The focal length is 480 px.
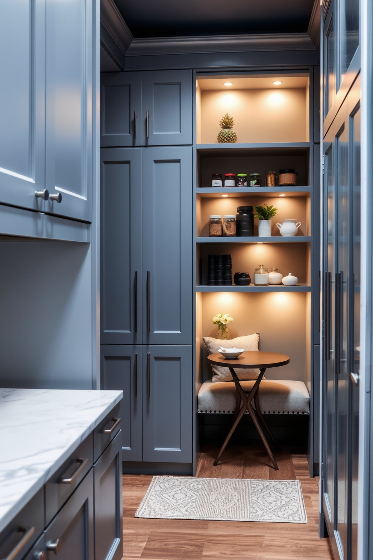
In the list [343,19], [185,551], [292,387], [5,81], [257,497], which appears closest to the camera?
[5,81]

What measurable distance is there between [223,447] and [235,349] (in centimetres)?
68

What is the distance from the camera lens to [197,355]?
11.4 feet

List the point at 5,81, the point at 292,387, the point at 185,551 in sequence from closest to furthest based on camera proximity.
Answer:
the point at 5,81, the point at 185,551, the point at 292,387

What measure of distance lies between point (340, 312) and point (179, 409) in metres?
1.75

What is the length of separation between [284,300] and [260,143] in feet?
3.95

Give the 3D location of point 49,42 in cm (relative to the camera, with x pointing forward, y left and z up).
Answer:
(151, 44, 75)

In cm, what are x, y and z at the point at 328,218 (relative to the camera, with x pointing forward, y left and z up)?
(229, -69, 30)

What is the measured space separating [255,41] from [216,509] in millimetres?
2927

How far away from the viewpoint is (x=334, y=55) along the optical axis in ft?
6.77

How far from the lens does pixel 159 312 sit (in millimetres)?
3283

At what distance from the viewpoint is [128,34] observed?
3.09 metres

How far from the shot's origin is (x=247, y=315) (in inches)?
147

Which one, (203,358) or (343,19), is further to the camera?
(203,358)

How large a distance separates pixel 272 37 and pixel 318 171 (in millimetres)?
918

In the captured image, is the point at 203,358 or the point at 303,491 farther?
the point at 203,358

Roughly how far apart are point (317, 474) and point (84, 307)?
7.23ft

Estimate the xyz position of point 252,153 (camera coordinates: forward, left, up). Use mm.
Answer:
(3578, -493, 949)

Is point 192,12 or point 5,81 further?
point 192,12

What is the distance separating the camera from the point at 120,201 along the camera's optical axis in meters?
3.32

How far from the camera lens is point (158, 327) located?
3.28 meters

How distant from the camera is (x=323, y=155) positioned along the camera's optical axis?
2447mm

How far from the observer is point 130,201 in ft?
10.9
